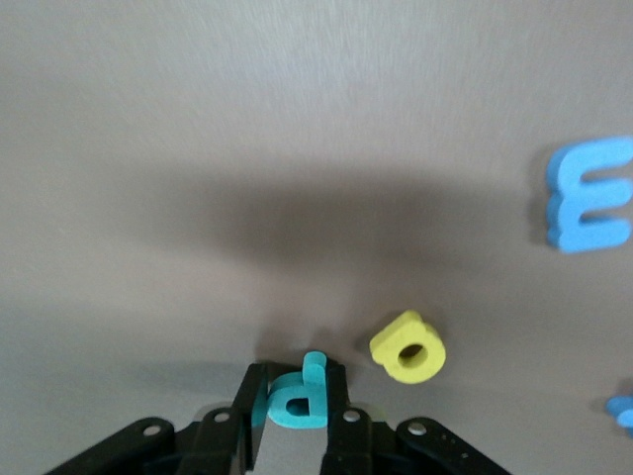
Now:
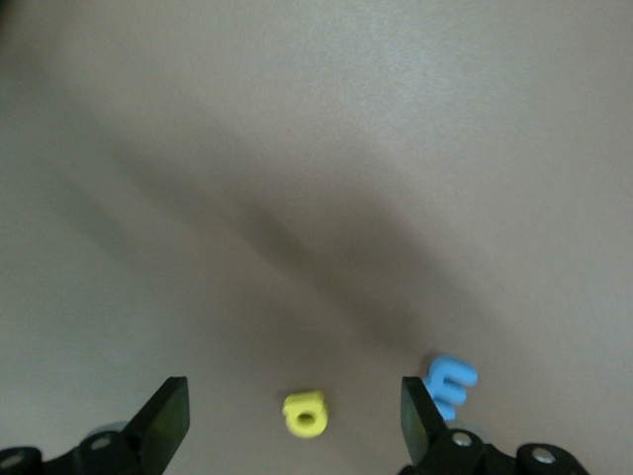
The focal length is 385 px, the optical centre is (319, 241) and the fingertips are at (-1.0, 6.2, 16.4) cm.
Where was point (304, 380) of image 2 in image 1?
[379, 305]
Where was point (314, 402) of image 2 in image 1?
[409, 326]
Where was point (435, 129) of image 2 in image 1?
out of view
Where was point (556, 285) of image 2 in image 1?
out of view
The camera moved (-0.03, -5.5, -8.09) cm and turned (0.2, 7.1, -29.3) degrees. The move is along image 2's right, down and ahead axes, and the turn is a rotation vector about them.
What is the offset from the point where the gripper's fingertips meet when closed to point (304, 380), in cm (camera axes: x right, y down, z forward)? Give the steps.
Same point in image 1: (379, 305)
Lens distortion: small
With the camera's turn undone = (379, 305) rotated by (-0.2, -7.1, 29.3) degrees = (294, 315)
Shift in y = 315 - 380 = -65 px
Pixels from centre = 315 - 241 = 74 px
Depth = (focal length * move down - pixels from centre * move ahead) / shift = (385 * (-5.5) - 74 * (-8.09)) / (-65) = (-2117.5 - (-598.66)) / (-65) = -1518.84 / (-65) = 23.4 cm
Right of the camera = (x - centre x) * depth / focal length = (304 - 319) * 23.4 / 385 = -0.9 cm
Down from the camera = (y - centre y) * depth / focal length = (380 - 241) * 23.4 / 385 = 8.4 cm
From the fingertips = (right, down, depth) - fingertips = (-0.9, 8.4, 23.4) - (-1.0, 6.2, 16.4) = (0.1, 2.2, 7.0) cm
Between the fingers? no
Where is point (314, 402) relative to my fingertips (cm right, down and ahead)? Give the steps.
Same point in image 1: (409, 326)
Lens distortion: small
With the camera's turn undone = (409, 326) rotated by (-0.2, -7.1, 29.3) degrees = (310, 347)
Shift in y = 347 - 402 = -55 px
Pixels from centre = 347 - 241 = 106 px
Depth = (focal length * move down - pixels from centre * move ahead) / shift = (385 * (-5.5) - 106 * (-8.09)) / (-55) = (-2117.5 - (-857.54)) / (-55) = -1259.96 / (-55) = 22.9 cm
Right of the camera = (x - centre x) * depth / focal length = (314 - 319) * 22.9 / 385 = -0.3 cm
Down from the camera = (y - centre y) * depth / focal length = (402 - 241) * 22.9 / 385 = 9.6 cm
From the fingertips = (right, down, depth) - fingertips = (-0.3, 9.6, 22.9) - (-1.0, 6.2, 16.4) = (0.7, 3.4, 6.5) cm
Between the fingers? no
